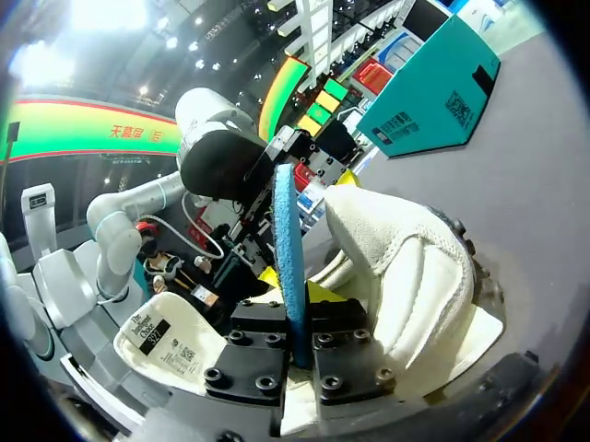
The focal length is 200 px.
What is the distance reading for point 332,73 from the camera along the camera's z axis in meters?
6.605

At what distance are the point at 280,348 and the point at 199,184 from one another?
0.478 ft

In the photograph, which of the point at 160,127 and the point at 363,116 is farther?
the point at 160,127

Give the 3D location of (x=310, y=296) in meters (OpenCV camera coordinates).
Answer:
(0.006, 0.043, 0.093)

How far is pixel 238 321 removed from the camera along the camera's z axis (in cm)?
7.3

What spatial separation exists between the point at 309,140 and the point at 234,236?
0.126 m

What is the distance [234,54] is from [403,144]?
6513 millimetres

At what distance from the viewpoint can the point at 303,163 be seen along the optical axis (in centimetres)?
16.6

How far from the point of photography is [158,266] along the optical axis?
3.569 feet

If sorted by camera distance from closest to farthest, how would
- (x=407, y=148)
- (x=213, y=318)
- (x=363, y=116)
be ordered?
1. (x=407, y=148)
2. (x=363, y=116)
3. (x=213, y=318)

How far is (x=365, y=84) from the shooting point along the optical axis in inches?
233.02

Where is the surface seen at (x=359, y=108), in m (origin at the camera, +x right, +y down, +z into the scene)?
(2.325, -4.039, 6.601)

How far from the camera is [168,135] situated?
473.7cm

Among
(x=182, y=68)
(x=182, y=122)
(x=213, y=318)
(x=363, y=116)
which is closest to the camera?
(x=182, y=122)

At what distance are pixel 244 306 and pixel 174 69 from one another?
6165mm

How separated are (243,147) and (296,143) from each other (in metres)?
0.047

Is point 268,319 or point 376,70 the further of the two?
point 376,70

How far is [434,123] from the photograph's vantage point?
222mm

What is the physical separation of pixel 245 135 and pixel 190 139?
52mm

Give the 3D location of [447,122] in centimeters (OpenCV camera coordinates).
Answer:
(20.8, -12.6, 19.4)

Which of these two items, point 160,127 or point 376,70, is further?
point 376,70

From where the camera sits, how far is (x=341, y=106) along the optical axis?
6824 millimetres

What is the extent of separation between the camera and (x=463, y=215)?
13.9 cm
